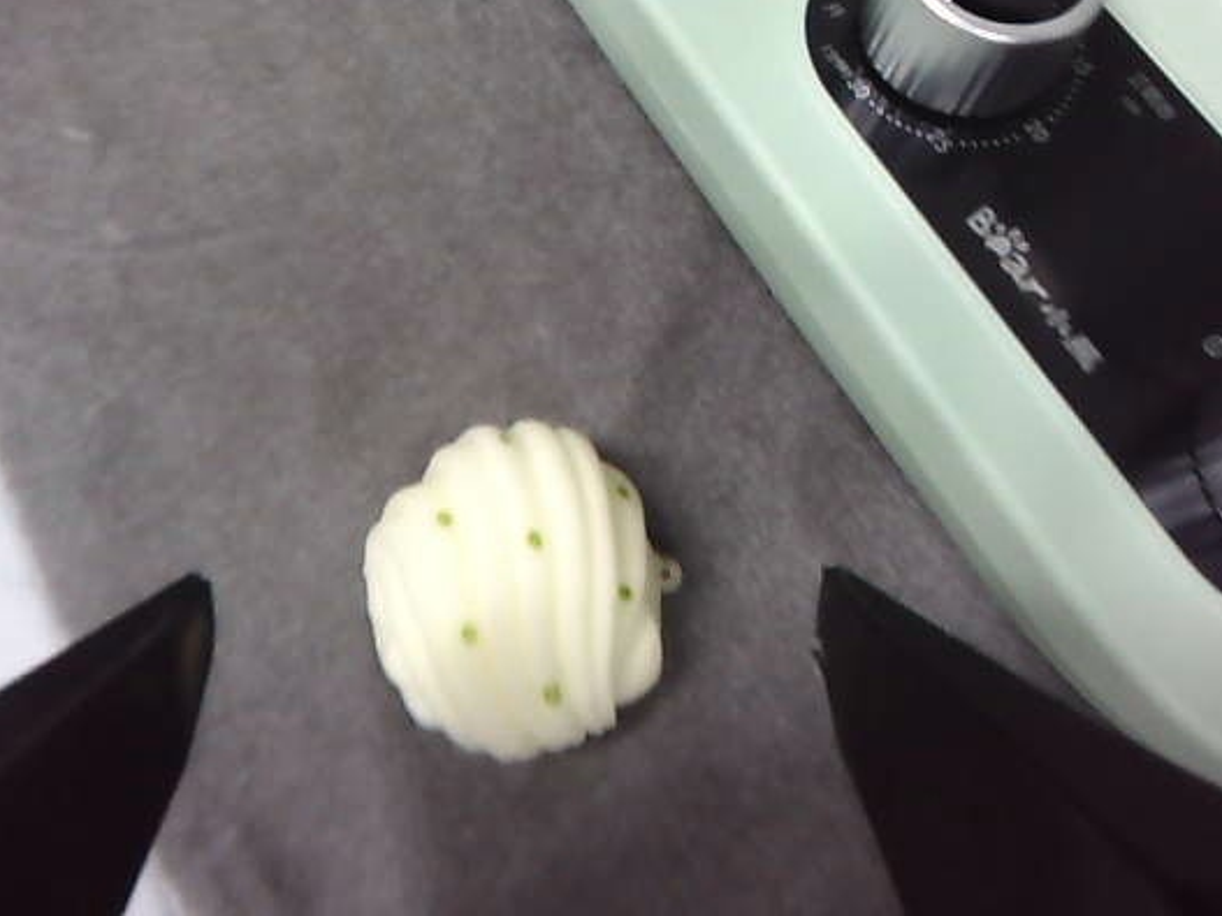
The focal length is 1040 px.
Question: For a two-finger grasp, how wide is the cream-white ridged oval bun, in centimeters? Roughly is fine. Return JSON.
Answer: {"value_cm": 5}

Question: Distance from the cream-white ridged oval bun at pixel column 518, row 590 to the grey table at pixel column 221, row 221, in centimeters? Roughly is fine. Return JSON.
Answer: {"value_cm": 11}

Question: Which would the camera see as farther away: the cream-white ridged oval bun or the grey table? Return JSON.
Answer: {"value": "grey table"}

